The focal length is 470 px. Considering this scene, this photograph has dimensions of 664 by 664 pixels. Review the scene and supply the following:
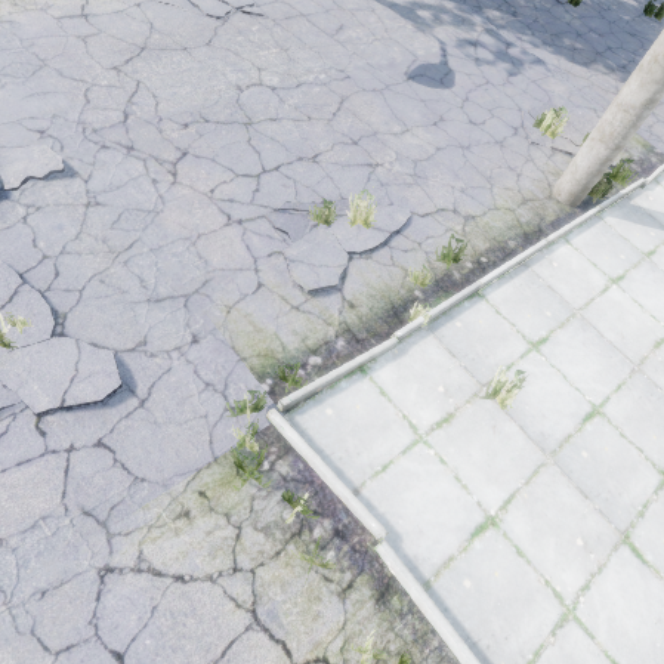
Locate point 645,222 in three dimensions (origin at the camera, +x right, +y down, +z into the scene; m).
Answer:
(5.14, -1.78, 7.42)

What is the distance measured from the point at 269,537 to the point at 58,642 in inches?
62.8

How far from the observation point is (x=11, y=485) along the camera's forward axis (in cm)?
397

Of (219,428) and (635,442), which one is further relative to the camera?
(635,442)

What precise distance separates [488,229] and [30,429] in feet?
19.2

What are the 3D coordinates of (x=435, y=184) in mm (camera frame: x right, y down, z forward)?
(1567, -2183, 7011)

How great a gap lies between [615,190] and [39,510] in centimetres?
899

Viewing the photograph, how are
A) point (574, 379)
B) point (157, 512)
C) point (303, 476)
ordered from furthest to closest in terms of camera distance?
point (574, 379)
point (303, 476)
point (157, 512)

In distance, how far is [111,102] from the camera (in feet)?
22.1

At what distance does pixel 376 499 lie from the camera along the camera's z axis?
4.33m

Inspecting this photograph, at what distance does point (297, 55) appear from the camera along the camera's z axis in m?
8.24

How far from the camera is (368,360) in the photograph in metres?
5.05

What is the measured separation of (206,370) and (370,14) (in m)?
8.44

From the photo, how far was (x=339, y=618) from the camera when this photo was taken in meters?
3.76

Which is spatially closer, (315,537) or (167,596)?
(167,596)

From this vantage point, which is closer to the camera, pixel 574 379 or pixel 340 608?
pixel 340 608

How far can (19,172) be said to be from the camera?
5.77m

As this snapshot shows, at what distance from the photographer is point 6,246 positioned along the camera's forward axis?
5223 millimetres

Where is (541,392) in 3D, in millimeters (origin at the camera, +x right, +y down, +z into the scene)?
(2443, 708, 5274)

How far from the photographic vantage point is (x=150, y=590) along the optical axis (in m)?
3.70

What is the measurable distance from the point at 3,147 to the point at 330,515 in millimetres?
5694

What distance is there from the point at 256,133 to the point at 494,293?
4.02 meters

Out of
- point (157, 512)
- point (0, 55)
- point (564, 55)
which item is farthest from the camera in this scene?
point (564, 55)
